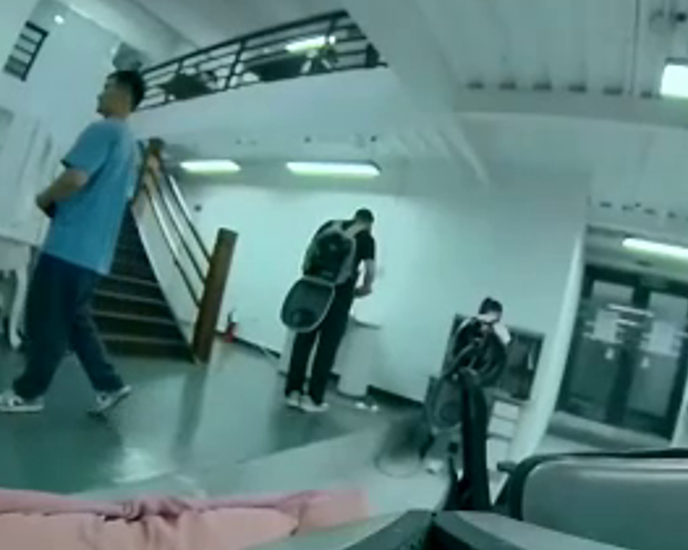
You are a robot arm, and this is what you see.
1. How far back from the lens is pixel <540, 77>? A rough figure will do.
Roughly 2.3 meters
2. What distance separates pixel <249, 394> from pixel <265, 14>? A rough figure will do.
Roughly 3.9 meters
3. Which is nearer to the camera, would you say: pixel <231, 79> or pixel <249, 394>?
Pixel <249, 394>
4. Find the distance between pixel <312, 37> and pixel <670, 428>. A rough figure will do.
Roughly 5.9 meters
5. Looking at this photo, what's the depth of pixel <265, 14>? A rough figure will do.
Roughly 4.1 meters
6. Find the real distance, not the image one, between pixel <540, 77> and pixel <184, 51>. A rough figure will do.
Roughly 4.9 meters
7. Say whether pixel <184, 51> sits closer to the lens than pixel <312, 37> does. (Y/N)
N
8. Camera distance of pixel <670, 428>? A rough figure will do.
Roughly 3.4 meters
